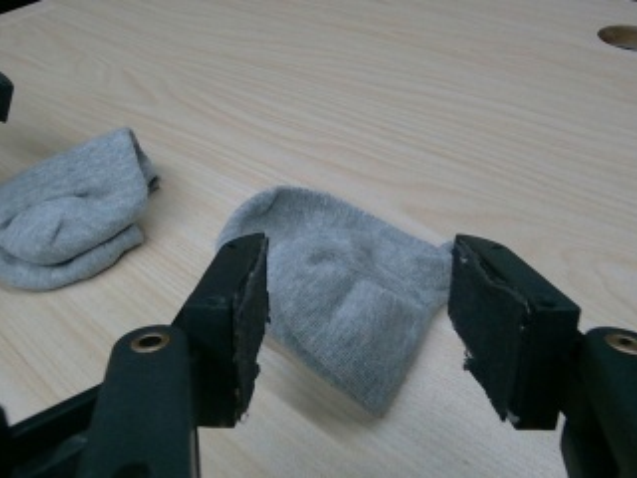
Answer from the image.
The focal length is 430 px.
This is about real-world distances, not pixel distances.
Query: How long would a straight line from the spot at (x=317, y=381) to the spot at (x=283, y=413) be? Roughly is fine.
Result: 17 mm
Query: Depth check: which is nearer the camera, the spot at (x=38, y=445) or the spot at (x=317, y=381)?
1: the spot at (x=38, y=445)
2: the spot at (x=317, y=381)
Result: 1
Query: What depth does the camera see the spot at (x=450, y=365) at?
1: 351 mm
2: 164 mm
Result: 2
Query: Estimate depth: the spot at (x=389, y=108).
1: 287 mm
2: 171 mm
Result: 1
